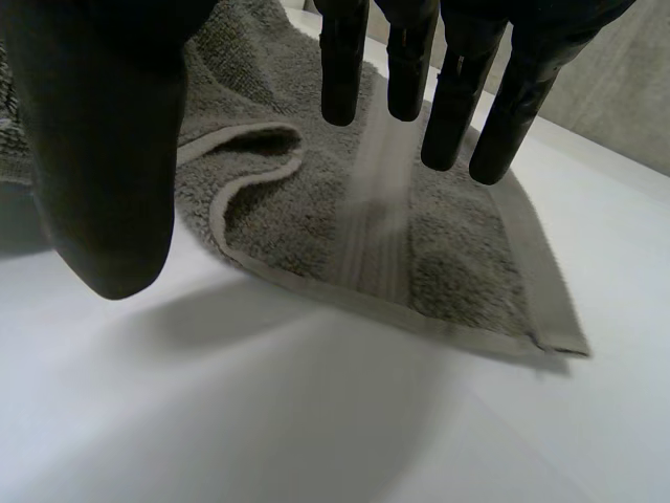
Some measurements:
By my estimate, the point at (575, 153) is 19 inches from the camera.
By my estimate, the point at (650, 23) is 19 inches from the camera.
By my estimate, the point at (576, 103) is 22 inches from the camera.
